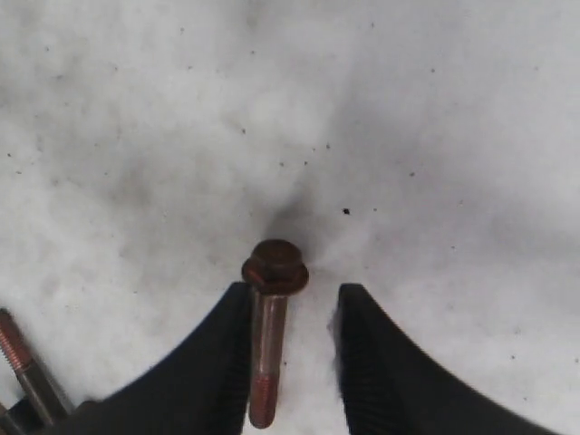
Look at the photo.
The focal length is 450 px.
Of the spot at pixel x=95, y=334 and the rusty bolt located at x=269, y=340, which sits deeper in the scene?
=> The spot at pixel x=95, y=334.
Straight-line distance, the spot at pixel x=95, y=334 to the rusty bolt located at x=269, y=340?
=> 8.7 cm.
Range to the spot at pixel x=354, y=227?
=> 13.1 cm.
What's the depth of the spot at pixel x=256, y=297 in this frame?
=> 13.4 cm.
The spot at pixel x=202, y=114 to the spot at pixel x=256, y=297, how far?
=> 5.8 cm.
Find the real distance, not the image one, between the spot at pixel x=53, y=418 and the spot at pixel x=237, y=79.
=> 17.6 cm.
What's the depth of the spot at pixel x=53, y=418 in this frame?
=> 20.1 cm.
